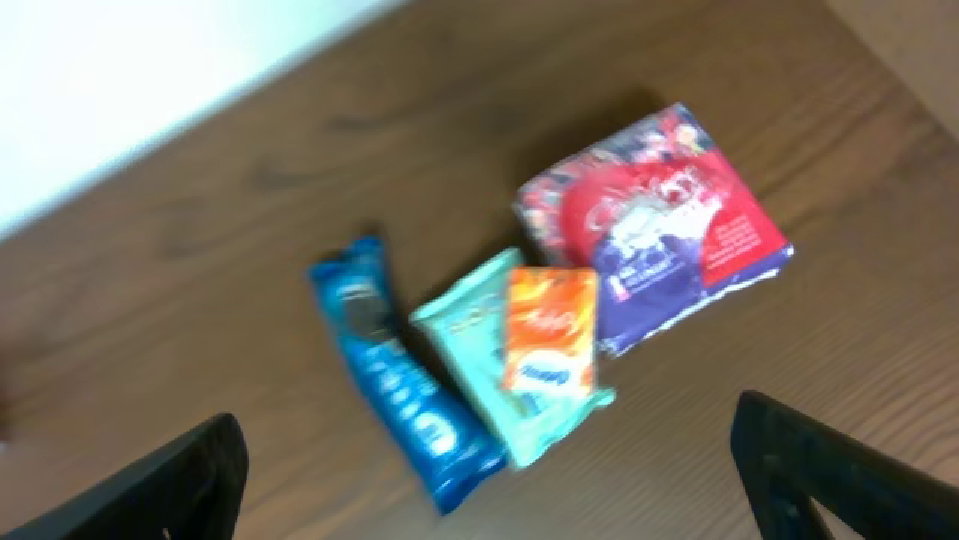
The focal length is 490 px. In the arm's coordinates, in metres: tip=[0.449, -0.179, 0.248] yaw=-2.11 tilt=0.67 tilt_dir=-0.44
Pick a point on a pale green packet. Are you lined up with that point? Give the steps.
Pale green packet: pixel (531, 419)
Where the gripper would land if it went straight down: (504, 404)
Offset right in the picture ≈ 0.017 m
Offset up in the picture ≈ -0.009 m
Picture right, in the arm's axes = (cos(yaw), sin(yaw)) = (cos(-2.11), sin(-2.11)) = (-0.513, -0.858)
Picture up, in the arm's axes = (-sin(yaw), cos(yaw)) = (0.858, -0.513)
Move = offset right × picture right + offset up × picture up = 0.017 × (-0.513, -0.858) + (-0.009) × (0.858, -0.513) = (-0.016, -0.010) m
Goal = tip + move = (0.449, -0.179) + (-0.016, -0.010) = (0.433, -0.189) m
Length of the move = √((-0.016)² + (-0.010)²) = 0.019 m
Lined up (within 0.02 m)? 0.019 < 0.02, so yes
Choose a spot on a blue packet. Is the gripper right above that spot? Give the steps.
Blue packet: pixel (454, 452)
Where the gripper would land if it went straight down: (504, 404)
Offset right in the picture ≈ -0.033 m
Offset up in the picture ≈ -0.030 m
Picture right, in the arm's axes = (cos(yaw), sin(yaw)) = (cos(-2.11), sin(-2.11)) = (-0.513, -0.858)
Picture up, in the arm's axes = (-sin(yaw), cos(yaw)) = (0.858, -0.513)
Move = offset right × picture right + offset up × picture up = -0.033 × (-0.513, -0.858) + (-0.030) × (0.858, -0.513) = (-0.009, 0.044) m
Goal = tip + move = (0.449, -0.179) + (-0.009, 0.044) = (0.440, -0.135) m
Length of the move = √((-0.009)² + 0.044²) = 0.045 m
Lined up (within 0.02 m)? 0.045 ≥ 0.02, so no
